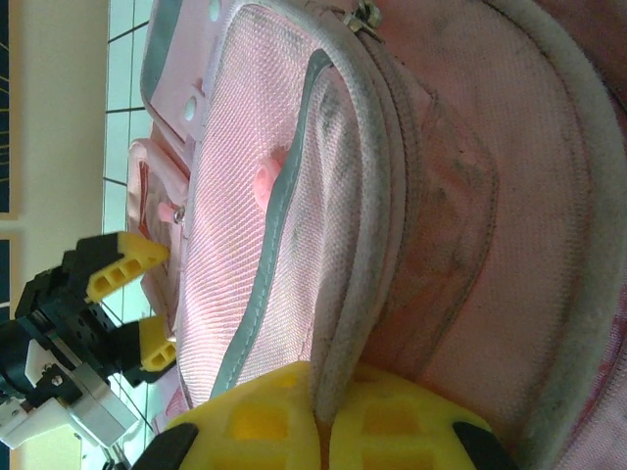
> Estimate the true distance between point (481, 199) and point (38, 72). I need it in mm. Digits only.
713
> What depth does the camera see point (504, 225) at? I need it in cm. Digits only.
8.3
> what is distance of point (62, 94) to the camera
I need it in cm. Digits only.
60.2
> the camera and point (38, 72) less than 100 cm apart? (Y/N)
Y
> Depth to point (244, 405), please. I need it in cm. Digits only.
7.0
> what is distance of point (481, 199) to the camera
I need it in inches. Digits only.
3.3
